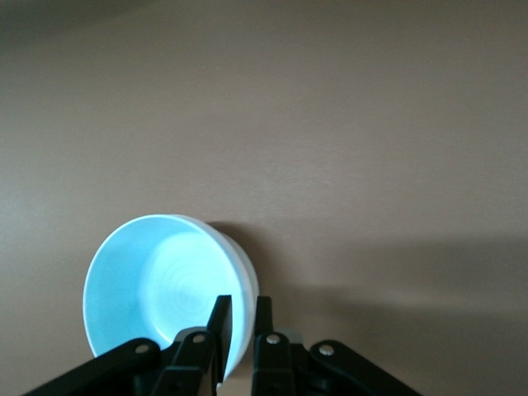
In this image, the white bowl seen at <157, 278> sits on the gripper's left.
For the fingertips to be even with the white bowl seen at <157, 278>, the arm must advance 82 mm.
